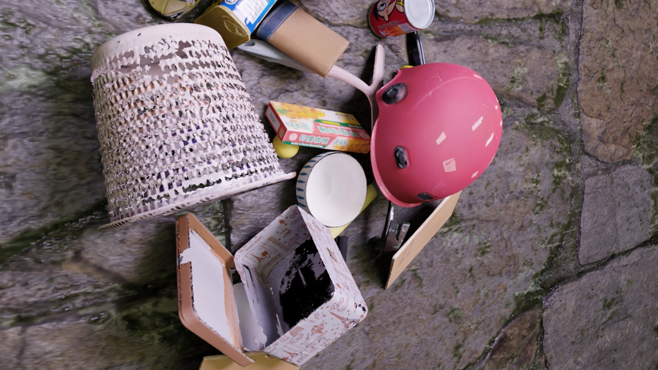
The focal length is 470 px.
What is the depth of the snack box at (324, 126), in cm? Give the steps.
Edges: (267, 120), (370, 137)
Actual size across the view ≈ 15.8 cm
Size in pixels = √((370 − 267)² + (137 − 120)²) = 104 px
Distance = focal length × actual size ÷ size in pixels = 470 × 15.8 ÷ 104 = 71.4 cm
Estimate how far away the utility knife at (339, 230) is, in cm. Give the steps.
Edges: (376, 189), (332, 236)
Actual size across the view ≈ 10.8 cm
Size in pixels = √((376 − 332)² + (236 − 189)²) = 64 px
Distance = focal length × actual size ÷ size in pixels = 470 × 10.8 ÷ 64 = 79.3 cm
